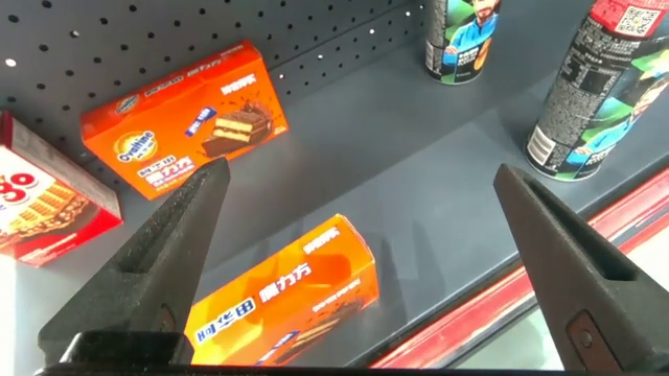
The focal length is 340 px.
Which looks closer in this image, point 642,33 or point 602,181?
point 642,33

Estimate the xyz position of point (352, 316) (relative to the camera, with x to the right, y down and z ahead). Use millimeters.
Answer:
(17, 104, 286)

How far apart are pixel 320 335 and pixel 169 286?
0.700ft

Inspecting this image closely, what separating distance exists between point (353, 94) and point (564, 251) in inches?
14.39

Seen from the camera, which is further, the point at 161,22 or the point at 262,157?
the point at 262,157

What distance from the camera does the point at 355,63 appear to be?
0.437m

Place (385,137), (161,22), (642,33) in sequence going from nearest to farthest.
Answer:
1. (642,33)
2. (161,22)
3. (385,137)

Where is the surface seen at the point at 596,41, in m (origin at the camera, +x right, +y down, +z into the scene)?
(0.175, -0.101, 0.225)

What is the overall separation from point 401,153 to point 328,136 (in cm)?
8.6

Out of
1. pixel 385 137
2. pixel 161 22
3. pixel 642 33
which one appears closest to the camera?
pixel 642 33

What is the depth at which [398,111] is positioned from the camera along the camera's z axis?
15.86 inches

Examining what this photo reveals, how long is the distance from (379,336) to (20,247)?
347mm

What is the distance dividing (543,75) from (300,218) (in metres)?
0.341

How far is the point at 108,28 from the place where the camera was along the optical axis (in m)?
0.283

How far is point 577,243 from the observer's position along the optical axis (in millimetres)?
90

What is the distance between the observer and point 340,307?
0.244 m

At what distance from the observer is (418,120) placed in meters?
0.392

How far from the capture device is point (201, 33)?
1.065ft

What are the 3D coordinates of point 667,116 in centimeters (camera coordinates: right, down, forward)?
(36.2, -8.3, 36.7)

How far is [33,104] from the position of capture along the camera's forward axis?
0.961 ft

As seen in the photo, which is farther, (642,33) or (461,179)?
(461,179)

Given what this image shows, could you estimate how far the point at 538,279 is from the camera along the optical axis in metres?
0.100

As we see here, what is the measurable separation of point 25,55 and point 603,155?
0.491 meters
